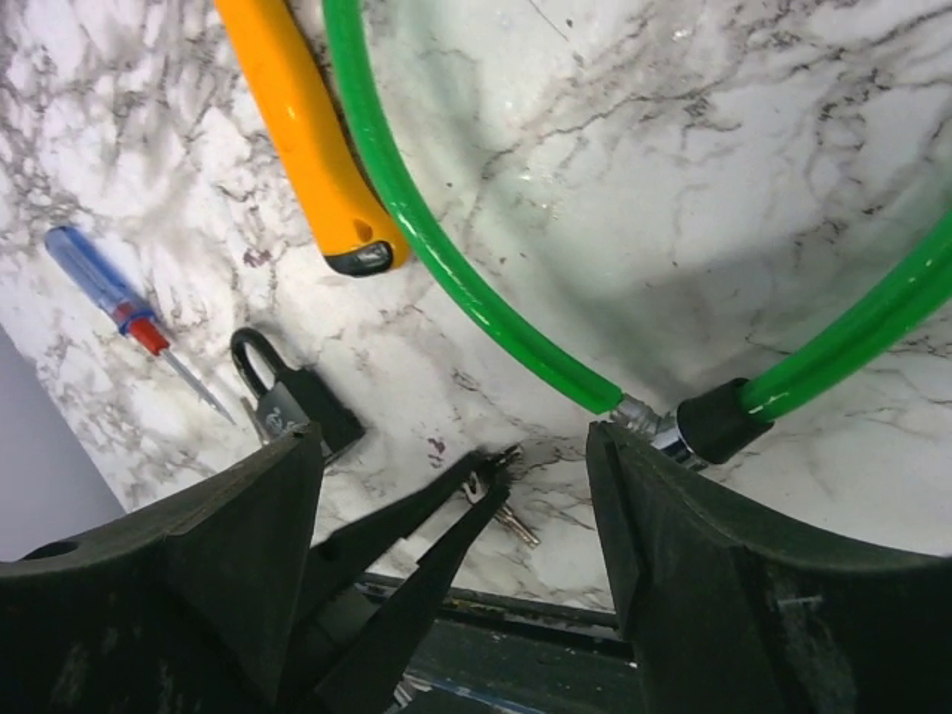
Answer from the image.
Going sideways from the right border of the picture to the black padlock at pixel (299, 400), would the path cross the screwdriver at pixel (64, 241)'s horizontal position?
No.
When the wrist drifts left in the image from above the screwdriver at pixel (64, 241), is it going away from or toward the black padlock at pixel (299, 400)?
Away from.
